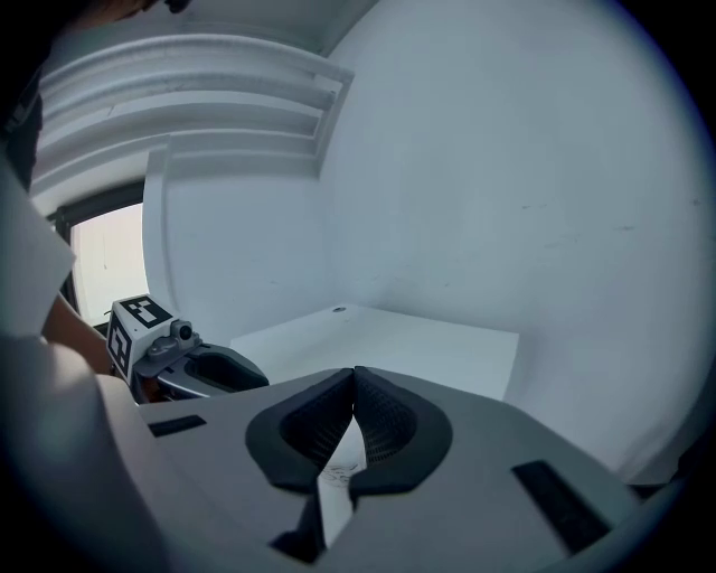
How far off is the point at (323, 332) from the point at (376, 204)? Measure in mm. 565 millimeters.
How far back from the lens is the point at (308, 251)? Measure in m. 0.989 meters.
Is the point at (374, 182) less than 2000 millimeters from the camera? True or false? True.
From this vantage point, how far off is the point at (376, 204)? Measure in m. 0.685 meters.
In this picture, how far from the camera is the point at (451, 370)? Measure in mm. 300 millimeters.
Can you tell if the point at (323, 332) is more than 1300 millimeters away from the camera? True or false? False.
